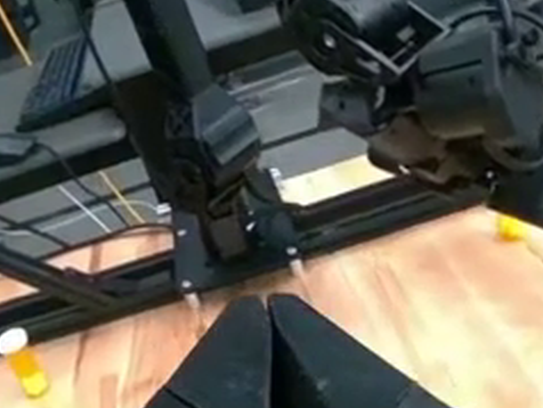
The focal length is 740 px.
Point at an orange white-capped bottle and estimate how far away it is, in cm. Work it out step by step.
Location: (14, 347)
Endpoints: (7, 330), (37, 394)
Size in the image = sqrt((37 - 7)^2 + (394 - 330)^2) = 71 px
Actual size: about 6.6 cm
Depth = focal length * actual size / size in the image = 740 * 6.6 / 71 = 68.8 cm
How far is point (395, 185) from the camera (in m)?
0.77
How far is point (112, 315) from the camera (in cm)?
74.2
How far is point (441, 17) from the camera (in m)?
0.52
